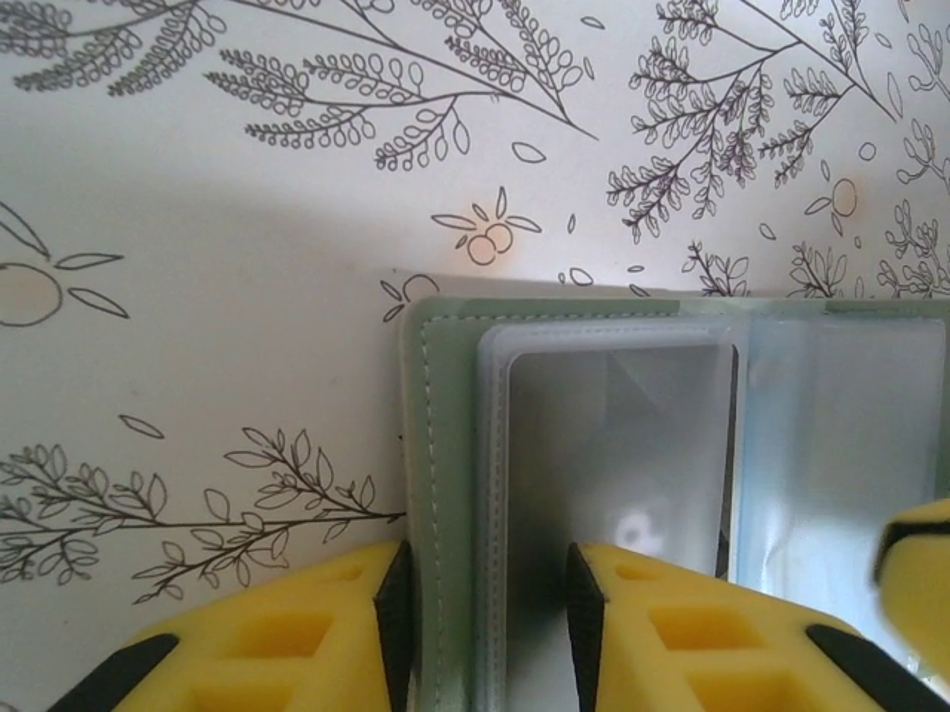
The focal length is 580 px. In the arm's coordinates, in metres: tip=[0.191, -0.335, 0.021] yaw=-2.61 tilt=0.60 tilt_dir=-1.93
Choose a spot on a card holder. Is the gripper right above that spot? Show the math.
Card holder: pixel (447, 491)
Spot straight below the gripper: (491, 568)
Error right in the image ≈ -0.007 m
Error up in the image ≈ 0.014 m
Image right, in the arm's axes = (cos(yaw), sin(yaw)) = (cos(-2.61), sin(-2.61)) = (-0.862, -0.507)
Image up, in the arm's axes = (-sin(yaw), cos(yaw)) = (0.507, -0.862)
Move = error right × image right + error up × image up = -0.007 × (-0.862, -0.507) + 0.014 × (0.507, -0.862) = (0.013, -0.009) m
Target = tip + move = (0.191, -0.335) + (0.013, -0.009) = (0.204, -0.344) m
Distance to move = √(0.013² + (-0.009)²) = 0.016 m
Lined up (within 0.02 m)? 0.016 < 0.02, so yes
